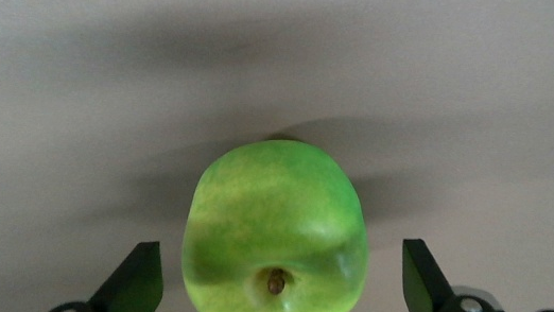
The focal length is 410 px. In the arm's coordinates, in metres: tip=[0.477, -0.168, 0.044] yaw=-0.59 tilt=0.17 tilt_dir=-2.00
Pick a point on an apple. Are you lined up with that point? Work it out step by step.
Apple: pixel (275, 252)
Going straight down, the gripper lands at: (282, 248)
Error right in the picture ≈ -0.003 m
Error up in the picture ≈ 0.004 m
Picture right, in the arm's axes = (cos(yaw), sin(yaw)) = (cos(-0.59), sin(-0.59)) = (0.831, -0.556)
Picture up, in the arm's axes = (-sin(yaw), cos(yaw)) = (0.556, 0.831)
Move = error right · picture right + error up · picture up = -0.003 · (0.831, -0.556) + 0.004 · (0.556, 0.831) = (0.000, 0.005) m
Target = tip + move = (0.477, -0.168) + (0.000, 0.005) = (0.477, -0.163) m
Length of the move = √(0.000² + 0.005²) = 0.005 m
Lined up (within 0.02 m)? 0.005 < 0.02, so yes
